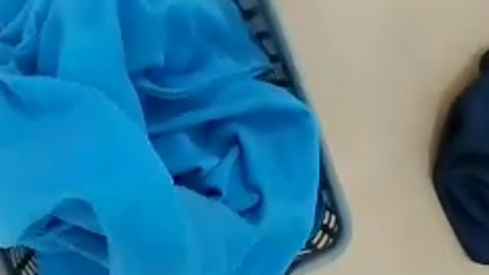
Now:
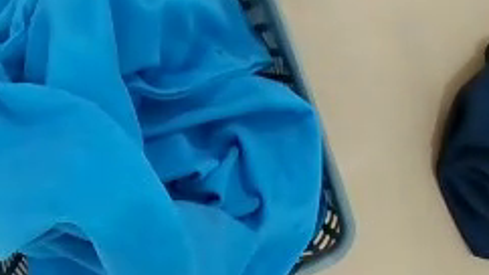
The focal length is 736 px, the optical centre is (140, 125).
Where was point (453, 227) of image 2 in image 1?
[451, 233]
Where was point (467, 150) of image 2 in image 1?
[464, 157]
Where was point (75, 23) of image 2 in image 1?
[85, 22]
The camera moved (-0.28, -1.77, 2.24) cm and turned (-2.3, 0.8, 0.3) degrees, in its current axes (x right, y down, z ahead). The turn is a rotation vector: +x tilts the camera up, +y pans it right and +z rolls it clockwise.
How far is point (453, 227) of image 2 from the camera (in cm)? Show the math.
Same point in image 1: (451, 233)
Lens distortion: too large to triangulate
Depth ~ 57.0 cm
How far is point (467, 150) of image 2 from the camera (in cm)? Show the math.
Same point in image 1: (464, 157)
Lens distortion: too large to triangulate
Depth ~ 53.0 cm
